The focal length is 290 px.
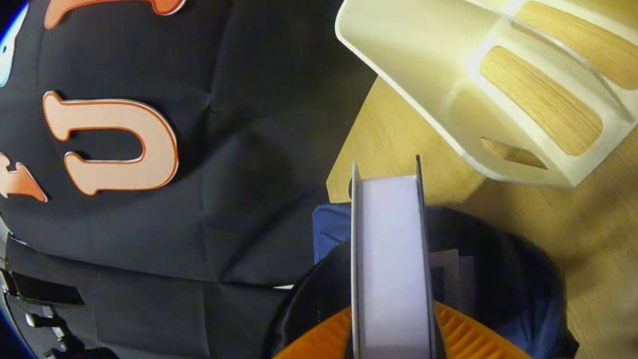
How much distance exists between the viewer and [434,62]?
0.886 feet

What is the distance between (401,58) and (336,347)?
0.275m

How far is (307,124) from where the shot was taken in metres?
0.573

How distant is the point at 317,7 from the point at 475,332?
1.556 feet

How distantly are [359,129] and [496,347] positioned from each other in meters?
0.536

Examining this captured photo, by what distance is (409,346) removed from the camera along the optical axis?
0.098m

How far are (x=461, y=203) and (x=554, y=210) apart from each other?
0.121m

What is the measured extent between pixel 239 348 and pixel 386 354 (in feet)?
2.737

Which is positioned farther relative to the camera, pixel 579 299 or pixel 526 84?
pixel 526 84

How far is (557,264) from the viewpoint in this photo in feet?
0.615

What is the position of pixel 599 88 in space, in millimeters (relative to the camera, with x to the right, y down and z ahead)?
(240, -98, 146)

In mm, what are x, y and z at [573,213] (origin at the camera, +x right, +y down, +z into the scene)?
(227, 36, 180)

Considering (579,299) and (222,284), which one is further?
(222,284)

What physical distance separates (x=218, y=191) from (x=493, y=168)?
23.25 inches

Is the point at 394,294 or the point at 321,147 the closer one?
the point at 394,294

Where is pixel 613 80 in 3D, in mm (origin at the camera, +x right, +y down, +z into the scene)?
(247, -105, 130)

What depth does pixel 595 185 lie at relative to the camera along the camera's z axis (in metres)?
0.160

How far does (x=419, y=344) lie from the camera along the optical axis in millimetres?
97

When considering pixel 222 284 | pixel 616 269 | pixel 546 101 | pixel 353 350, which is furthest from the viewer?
pixel 222 284

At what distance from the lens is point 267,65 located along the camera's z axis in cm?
44.0

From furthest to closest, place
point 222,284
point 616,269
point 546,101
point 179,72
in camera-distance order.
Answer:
point 222,284
point 179,72
point 546,101
point 616,269

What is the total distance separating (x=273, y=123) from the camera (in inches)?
21.55

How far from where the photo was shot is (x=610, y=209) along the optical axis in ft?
0.478
